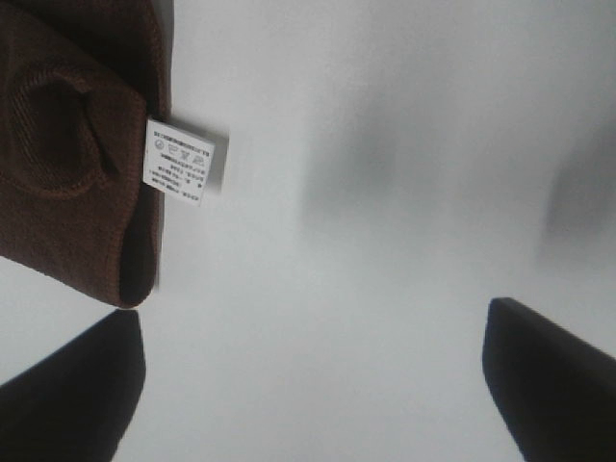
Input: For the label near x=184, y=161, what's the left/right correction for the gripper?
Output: 42 millimetres to the left
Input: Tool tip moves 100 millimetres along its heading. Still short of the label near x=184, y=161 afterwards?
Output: no
